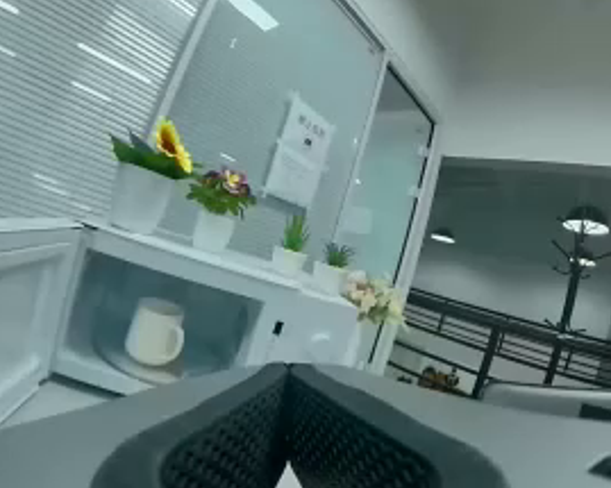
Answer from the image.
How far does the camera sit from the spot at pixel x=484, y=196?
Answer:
The camera is 401.5cm from the spot at pixel x=484, y=196.
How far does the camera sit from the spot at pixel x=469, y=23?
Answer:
The camera is 252.1cm from the spot at pixel x=469, y=23.
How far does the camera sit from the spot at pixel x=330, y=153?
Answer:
The camera is 166.2cm from the spot at pixel x=330, y=153.
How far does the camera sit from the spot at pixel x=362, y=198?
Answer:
The camera is 202.9cm from the spot at pixel x=362, y=198.
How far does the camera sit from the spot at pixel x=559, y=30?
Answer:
The camera is 202.8cm from the spot at pixel x=559, y=30.
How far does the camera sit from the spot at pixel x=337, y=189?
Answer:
The camera is 175.1cm from the spot at pixel x=337, y=189.
